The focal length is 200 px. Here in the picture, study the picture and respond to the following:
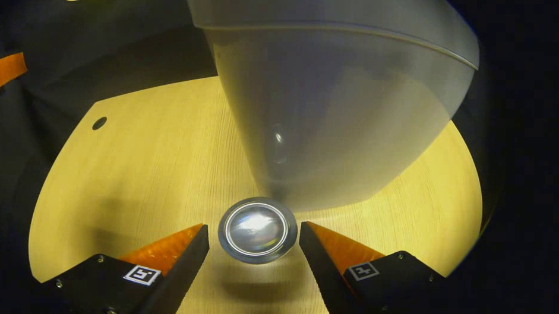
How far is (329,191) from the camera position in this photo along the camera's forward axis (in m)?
0.185

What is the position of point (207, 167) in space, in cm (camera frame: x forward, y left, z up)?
(29.2, 11.6, -2.0)

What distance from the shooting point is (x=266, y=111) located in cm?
8.7

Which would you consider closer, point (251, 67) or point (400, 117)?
point (251, 67)

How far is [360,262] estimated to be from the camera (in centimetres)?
8.5

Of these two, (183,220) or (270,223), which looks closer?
(270,223)

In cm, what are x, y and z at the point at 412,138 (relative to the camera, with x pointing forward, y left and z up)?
(12.1, -10.5, 1.4)

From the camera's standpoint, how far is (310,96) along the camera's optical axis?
79 mm

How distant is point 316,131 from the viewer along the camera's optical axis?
0.331ft

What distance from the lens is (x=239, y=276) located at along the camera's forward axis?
0.194 meters

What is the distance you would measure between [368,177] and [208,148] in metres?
0.258

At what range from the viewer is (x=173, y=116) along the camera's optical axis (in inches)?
14.07

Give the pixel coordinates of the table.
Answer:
[145,165]

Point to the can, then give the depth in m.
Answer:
[256, 230], 0.126 m

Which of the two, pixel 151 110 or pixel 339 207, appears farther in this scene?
pixel 151 110

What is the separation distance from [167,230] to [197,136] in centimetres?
19.7

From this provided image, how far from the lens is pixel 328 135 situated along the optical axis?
10.5cm

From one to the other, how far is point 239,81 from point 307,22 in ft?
0.131

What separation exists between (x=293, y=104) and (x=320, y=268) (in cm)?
11.5
